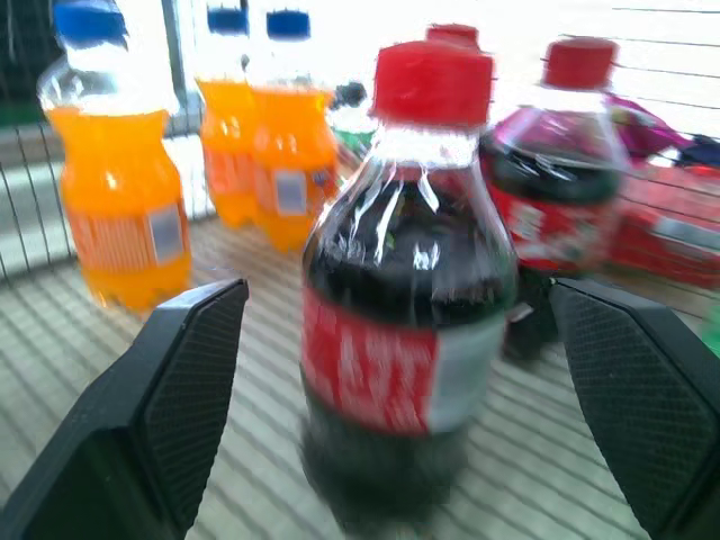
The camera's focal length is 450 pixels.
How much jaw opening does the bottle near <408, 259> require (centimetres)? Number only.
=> 6.3
